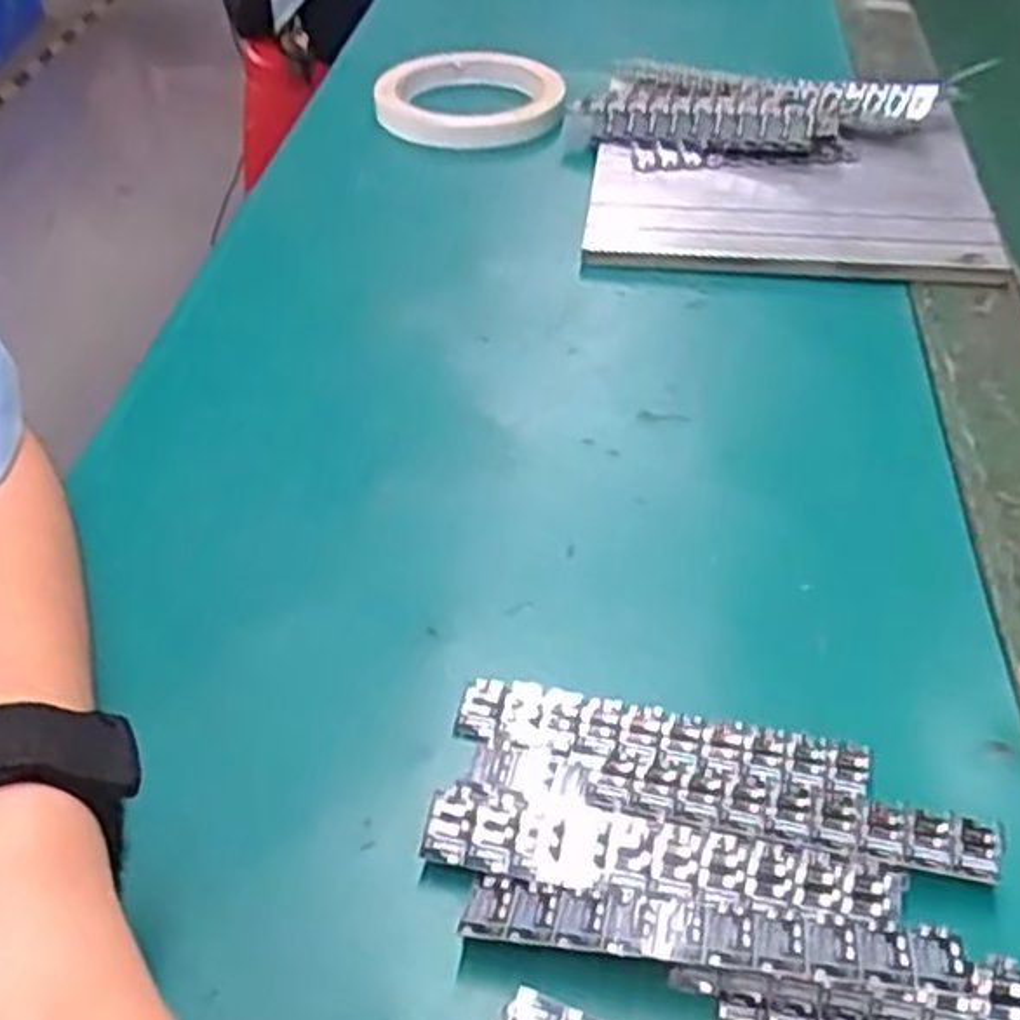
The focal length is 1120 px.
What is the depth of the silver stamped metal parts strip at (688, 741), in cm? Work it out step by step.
Edges: (459, 705), (870, 765)
True size ≈ 11.1 cm
Size in the image = √((870 - 459)² + (765 - 705)²) = 415 px
Distance from the camera = focal length · true size / size in the image = 1120 · 11.1 / 415 = 30.0 cm
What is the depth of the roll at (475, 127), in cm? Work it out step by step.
Edges: (372, 97), (565, 97)
True size ≈ 10.4 cm
Size in the image = 565 - 372 = 193 px
Distance from the camera = focal length · true size / size in the image = 1120 · 10.4 / 193 = 60.4 cm
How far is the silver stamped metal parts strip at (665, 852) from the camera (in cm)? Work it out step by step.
Edges: (428, 817), (902, 905)
True size ≈ 11.6 cm
Size in the image = √((902 - 428)² + (905 - 817)²) = 482 px
Distance from the camera = focal length · true size / size in the image = 1120 · 11.6 / 482 = 27.0 cm
